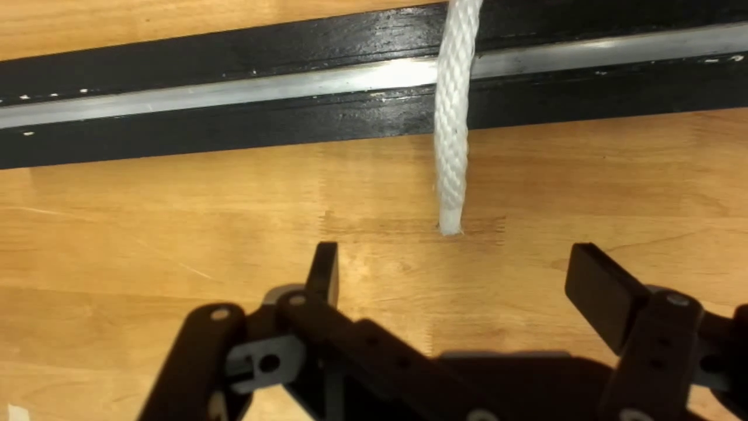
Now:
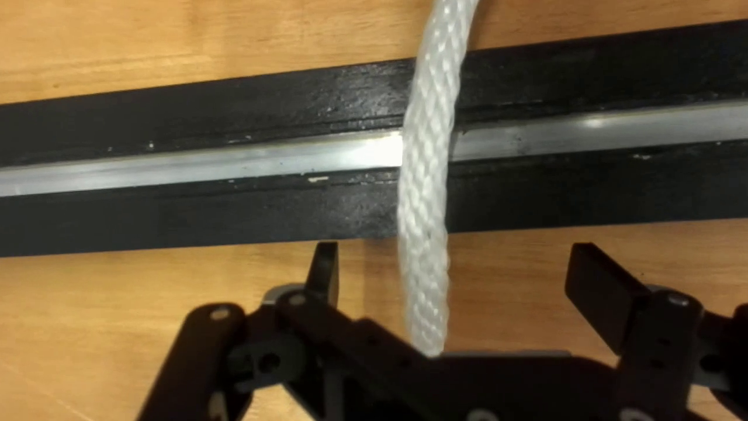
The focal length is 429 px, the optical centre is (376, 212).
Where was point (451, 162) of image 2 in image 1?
[471, 80]
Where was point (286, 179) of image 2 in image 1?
[354, 94]
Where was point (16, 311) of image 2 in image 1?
[139, 200]
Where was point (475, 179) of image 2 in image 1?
[487, 92]
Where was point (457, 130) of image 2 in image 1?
[475, 56]
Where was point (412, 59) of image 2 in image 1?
[445, 3]
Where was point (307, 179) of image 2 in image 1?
[369, 94]
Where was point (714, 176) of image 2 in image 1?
[648, 86]
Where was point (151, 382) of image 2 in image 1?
[247, 247]
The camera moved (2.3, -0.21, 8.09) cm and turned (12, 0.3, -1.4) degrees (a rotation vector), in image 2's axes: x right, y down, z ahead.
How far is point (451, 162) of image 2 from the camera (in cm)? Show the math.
Match in image 1: (471, 80)
Lens distortion: small
With the camera's turn undone = (471, 80) rotated by (-12, -0.3, 1.4) degrees = (467, 176)
Shift in x = 467 - 451 = 16 px
Pixels from centre = 467 - 376 = 91 px
Depth = (focal length × move right - pixels from centre × move ahead) / shift = (429 × 2.3 - 91 × 8.09) / 16 = (986.7 - 736.19) / 16 = 250.51 / 16 = 15.7 cm
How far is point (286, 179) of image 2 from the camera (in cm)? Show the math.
Match in image 1: (354, 94)
Lens distortion: small
With the camera's turn undone = (354, 94) rotated by (-12, -0.3, 1.4) degrees = (354, 186)
Shift in x = 354 - 286 = 68 px
Pixels from centre = 354 - 376 = -22 px
Depth = (focal length × move right - pixels from centre × move ahead) / shift = (429 × 2.3 - (-22) × 8.09) / 68 = (986.7 - (-177.98)) / 68 = 1164.68 / 68 = 17.1 cm
